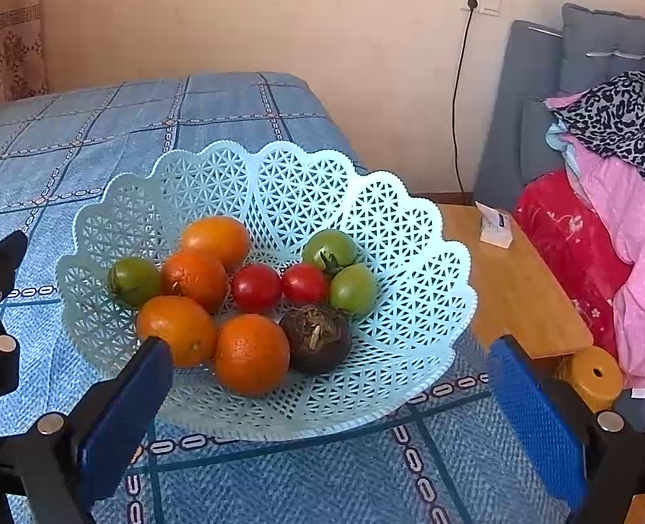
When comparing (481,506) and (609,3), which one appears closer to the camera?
(481,506)

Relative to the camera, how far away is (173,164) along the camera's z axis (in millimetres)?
247

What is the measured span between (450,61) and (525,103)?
32.5 centimetres

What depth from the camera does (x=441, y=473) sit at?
0.158 meters

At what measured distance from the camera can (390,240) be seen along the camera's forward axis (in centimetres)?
25.5

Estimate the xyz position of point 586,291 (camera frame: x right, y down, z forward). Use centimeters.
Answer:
(80.3, 10.5, 100.0)

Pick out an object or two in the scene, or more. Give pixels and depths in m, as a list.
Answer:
- pale blue lattice basket (399, 221): 0.255 m
- wall socket (472, 2): 1.118 m
- blue patterned tablecloth (300, 509): 0.143 m
- small white box (496, 224): 1.039 m
- wooden side table (517, 291): 0.914 m

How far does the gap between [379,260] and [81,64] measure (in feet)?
4.338

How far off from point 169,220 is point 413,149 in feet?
4.569

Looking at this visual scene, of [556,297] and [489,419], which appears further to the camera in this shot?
[556,297]

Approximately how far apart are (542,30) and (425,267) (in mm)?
1464

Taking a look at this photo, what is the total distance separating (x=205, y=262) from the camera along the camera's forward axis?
0.203 metres

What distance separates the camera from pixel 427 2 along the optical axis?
1.108 metres

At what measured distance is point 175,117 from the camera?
438 millimetres

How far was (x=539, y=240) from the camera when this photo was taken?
1198mm

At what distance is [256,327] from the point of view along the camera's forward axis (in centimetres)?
17.3

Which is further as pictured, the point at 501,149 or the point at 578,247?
the point at 501,149

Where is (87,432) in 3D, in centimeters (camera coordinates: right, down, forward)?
(-4.9, 3.7, 6.6)
